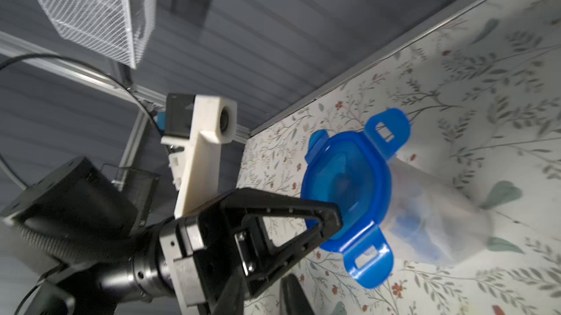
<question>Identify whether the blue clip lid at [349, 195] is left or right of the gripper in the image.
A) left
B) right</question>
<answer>B</answer>
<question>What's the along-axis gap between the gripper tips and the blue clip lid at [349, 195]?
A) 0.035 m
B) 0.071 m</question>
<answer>B</answer>
